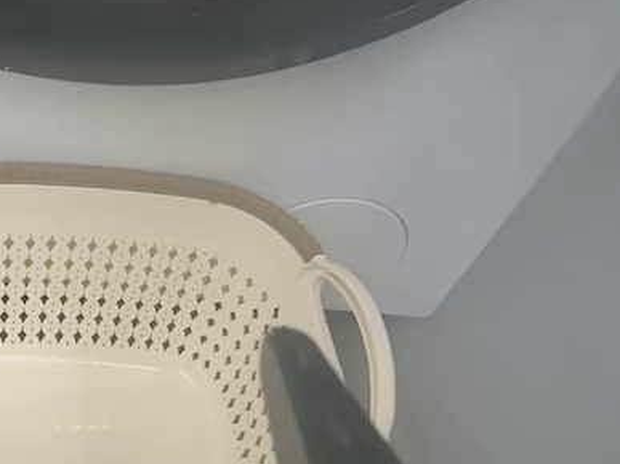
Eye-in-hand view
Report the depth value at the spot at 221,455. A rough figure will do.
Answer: Roughly 0.48 metres.
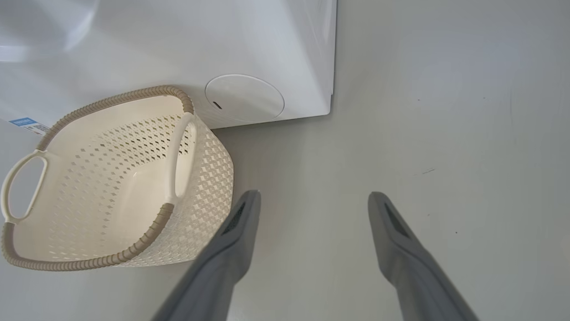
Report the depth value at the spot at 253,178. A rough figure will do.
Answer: Roughly 0.41 metres.
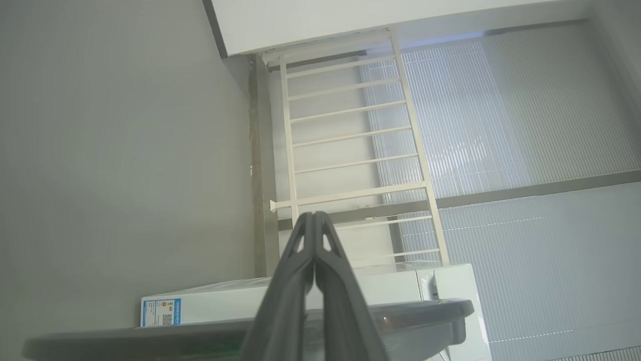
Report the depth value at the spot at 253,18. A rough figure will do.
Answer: Roughly 1.19 metres.
